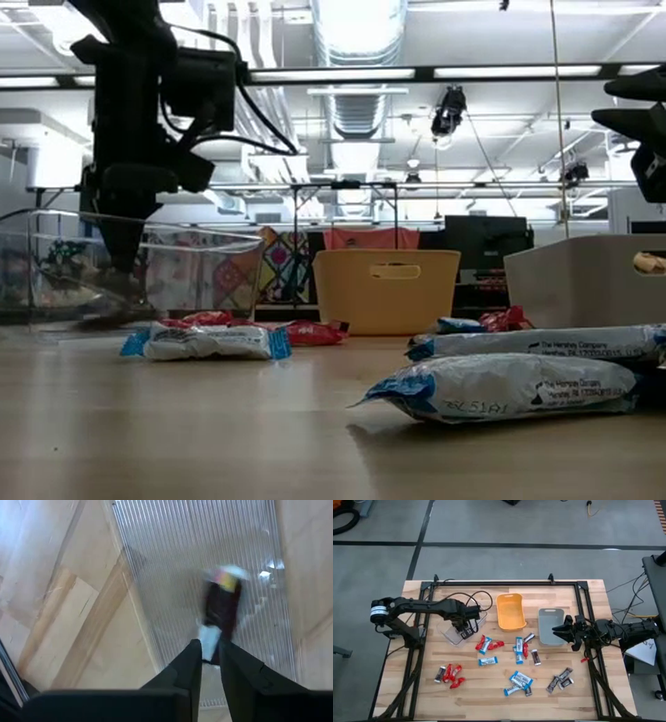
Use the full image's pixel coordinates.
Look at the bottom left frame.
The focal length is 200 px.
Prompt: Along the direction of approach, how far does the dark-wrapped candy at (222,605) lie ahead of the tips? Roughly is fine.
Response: Something like 5 centimeters.

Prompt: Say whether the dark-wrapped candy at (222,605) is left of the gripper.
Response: No.

